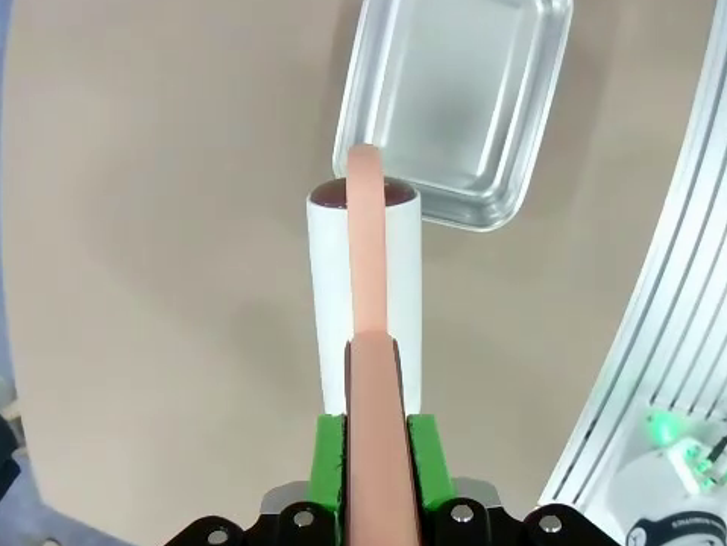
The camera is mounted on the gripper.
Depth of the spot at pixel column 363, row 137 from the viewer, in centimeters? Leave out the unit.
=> 39.2
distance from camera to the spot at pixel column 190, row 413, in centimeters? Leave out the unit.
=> 51.7
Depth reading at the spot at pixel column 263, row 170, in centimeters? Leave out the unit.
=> 42.3
